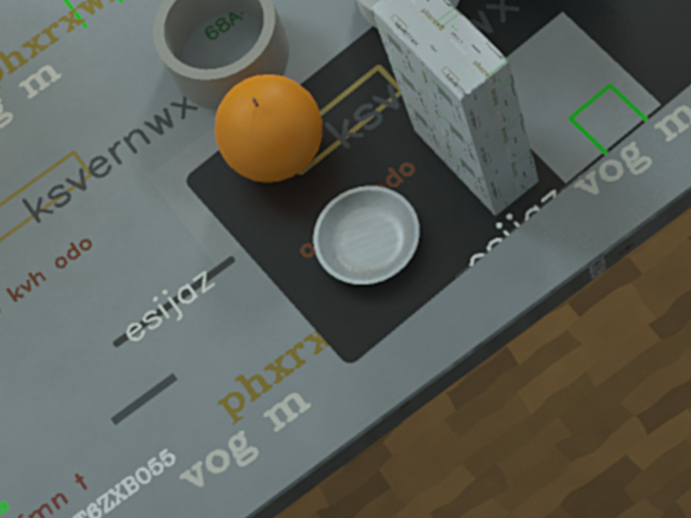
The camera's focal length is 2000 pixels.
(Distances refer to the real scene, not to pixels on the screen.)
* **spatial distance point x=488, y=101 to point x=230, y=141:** 0.22 meters.
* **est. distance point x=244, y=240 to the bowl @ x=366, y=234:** 0.09 meters.
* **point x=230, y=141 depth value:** 1.41 meters.
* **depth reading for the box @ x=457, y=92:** 1.26 meters.
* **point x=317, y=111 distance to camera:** 1.43 meters.
